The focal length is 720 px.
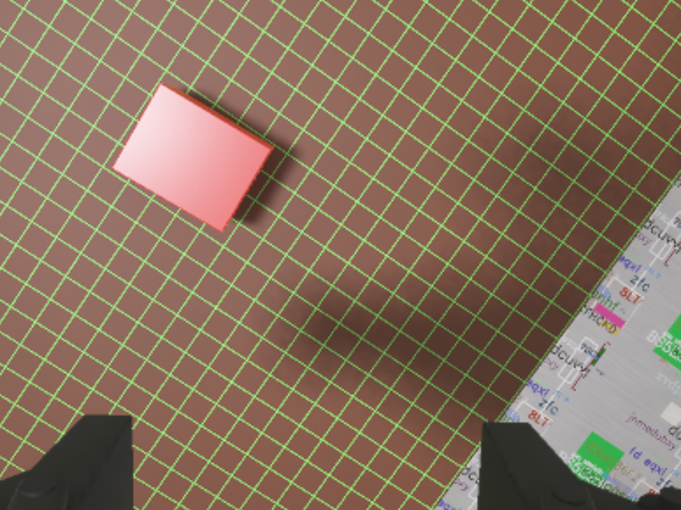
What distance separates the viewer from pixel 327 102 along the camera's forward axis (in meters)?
0.270

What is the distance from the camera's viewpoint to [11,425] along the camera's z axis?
28.5 cm

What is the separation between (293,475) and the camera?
0.969 ft

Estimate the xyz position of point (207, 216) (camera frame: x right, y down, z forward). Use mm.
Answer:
(-45, -13, 242)

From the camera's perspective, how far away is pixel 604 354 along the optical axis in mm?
987

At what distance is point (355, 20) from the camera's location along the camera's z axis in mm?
265

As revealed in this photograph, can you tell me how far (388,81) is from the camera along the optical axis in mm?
270

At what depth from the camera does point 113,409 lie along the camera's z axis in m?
0.286

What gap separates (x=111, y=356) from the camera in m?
0.282
